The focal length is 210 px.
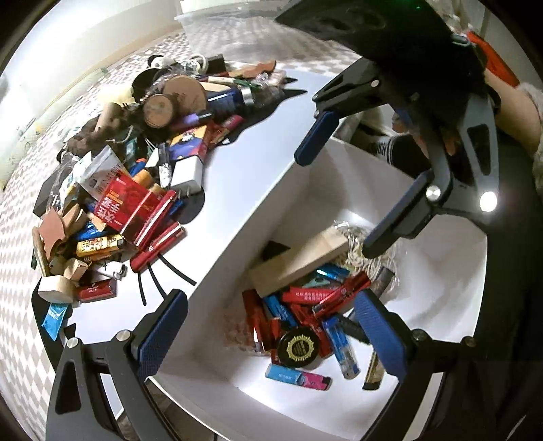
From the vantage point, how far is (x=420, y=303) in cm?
23.3

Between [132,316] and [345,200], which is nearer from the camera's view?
[132,316]

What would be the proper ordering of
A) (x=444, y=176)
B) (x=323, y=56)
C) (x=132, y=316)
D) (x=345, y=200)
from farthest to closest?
1. (x=323, y=56)
2. (x=345, y=200)
3. (x=132, y=316)
4. (x=444, y=176)

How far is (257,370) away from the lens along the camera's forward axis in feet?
0.71

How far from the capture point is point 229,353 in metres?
0.22

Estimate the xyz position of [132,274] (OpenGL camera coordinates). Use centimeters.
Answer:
(-16.3, -5.1, -20.6)

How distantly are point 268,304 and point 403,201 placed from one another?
19.7 centimetres

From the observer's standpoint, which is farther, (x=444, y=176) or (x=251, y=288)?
(x=251, y=288)

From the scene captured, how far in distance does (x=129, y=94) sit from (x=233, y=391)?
0.56 m

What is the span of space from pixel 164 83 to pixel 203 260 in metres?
0.31

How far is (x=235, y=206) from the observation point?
0.775ft

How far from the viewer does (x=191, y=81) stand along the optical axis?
23.9cm

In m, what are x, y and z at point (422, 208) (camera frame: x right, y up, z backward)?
(0.071, 0.011, -0.078)

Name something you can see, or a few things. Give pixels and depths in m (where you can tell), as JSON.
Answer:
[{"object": "wooden block", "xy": [299, 261], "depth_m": 0.239}, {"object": "white container", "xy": [451, 282]}, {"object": "table", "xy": [258, 149], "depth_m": 0.273}, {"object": "red box", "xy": [127, 207], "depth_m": 0.209}]

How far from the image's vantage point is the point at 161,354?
72mm

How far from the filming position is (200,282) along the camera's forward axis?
0.15m

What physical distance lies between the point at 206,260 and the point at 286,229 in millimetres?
121

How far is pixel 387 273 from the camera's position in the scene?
223mm
